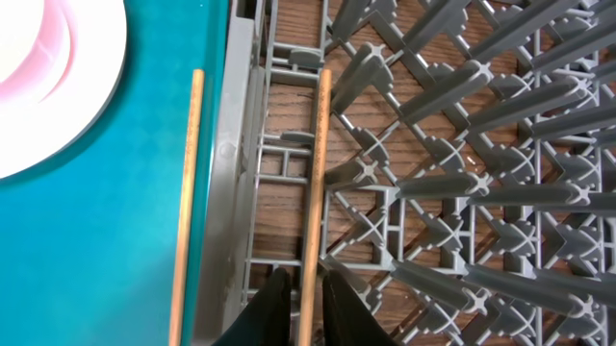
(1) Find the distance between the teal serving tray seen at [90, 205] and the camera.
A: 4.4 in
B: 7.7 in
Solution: B: 7.7 in
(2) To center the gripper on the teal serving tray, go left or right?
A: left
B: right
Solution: A: left
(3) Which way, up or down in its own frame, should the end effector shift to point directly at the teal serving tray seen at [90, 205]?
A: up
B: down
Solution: B: down
